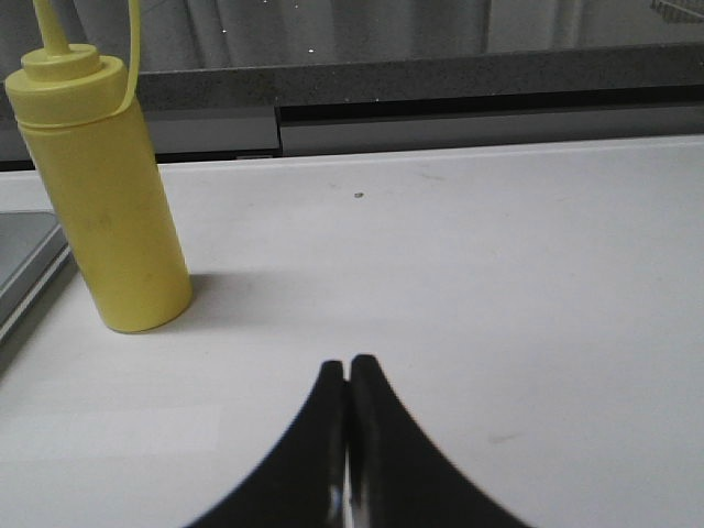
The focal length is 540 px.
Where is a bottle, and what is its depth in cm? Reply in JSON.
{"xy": [105, 209], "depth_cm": 30.0}
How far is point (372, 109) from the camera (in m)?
0.566
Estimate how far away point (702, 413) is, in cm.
28.1
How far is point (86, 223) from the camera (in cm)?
30.3
